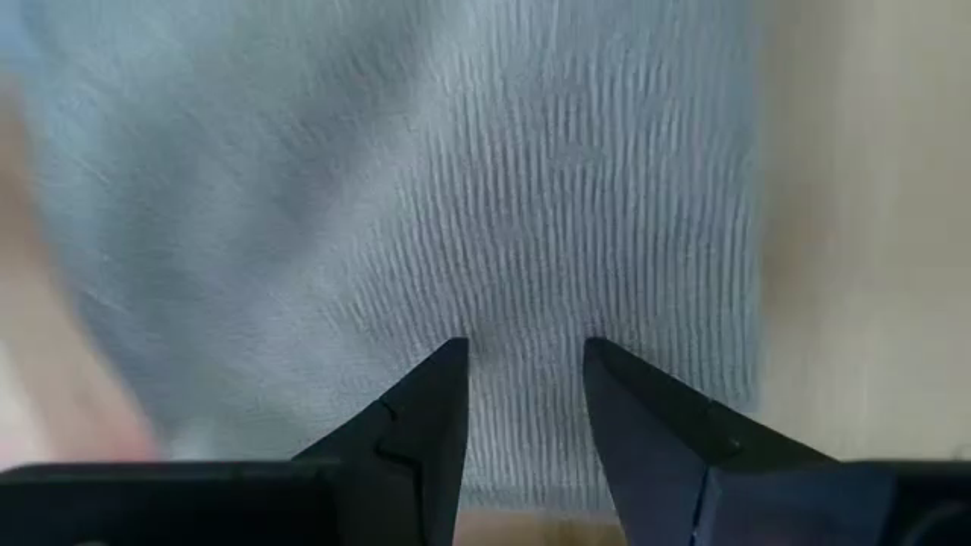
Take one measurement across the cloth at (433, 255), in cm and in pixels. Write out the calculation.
Real size ≈ 15.8 cm
Opposite edges: (58, 255), (756, 255)
Size in the image = 756 - 58 = 698 px
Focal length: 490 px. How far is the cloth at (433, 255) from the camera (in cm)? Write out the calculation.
Depth = focal length · real size / size in the image = 490 · 15.8 / 698 = 11.1 cm
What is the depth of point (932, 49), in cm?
9.0
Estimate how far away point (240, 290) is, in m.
0.114
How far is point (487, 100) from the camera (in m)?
0.096
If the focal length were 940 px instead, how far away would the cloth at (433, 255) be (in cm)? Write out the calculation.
Depth = focal length · real size / size in the image = 940 · 15.8 / 698 = 21.3 cm
